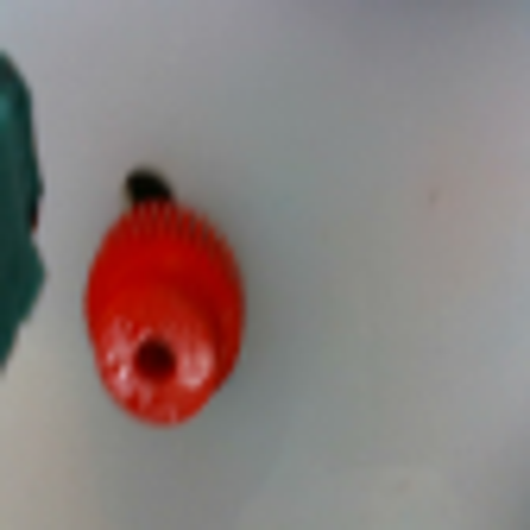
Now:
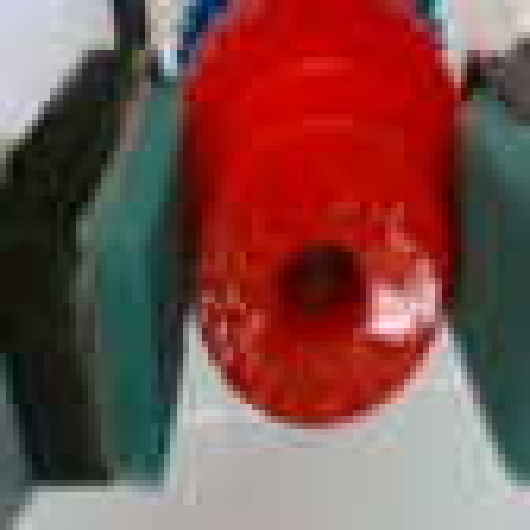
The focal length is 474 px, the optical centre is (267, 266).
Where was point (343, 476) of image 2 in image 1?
out of view
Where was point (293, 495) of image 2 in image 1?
out of view
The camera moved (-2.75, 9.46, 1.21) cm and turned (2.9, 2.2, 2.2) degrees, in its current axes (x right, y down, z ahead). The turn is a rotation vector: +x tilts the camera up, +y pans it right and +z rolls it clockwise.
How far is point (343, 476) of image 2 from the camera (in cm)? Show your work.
In image 1: out of view, so can't triangulate
Depth by eye ≈ 33.7 cm
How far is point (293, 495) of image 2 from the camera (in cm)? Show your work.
In image 1: out of view, so can't triangulate
Depth by eye ≈ 34.1 cm
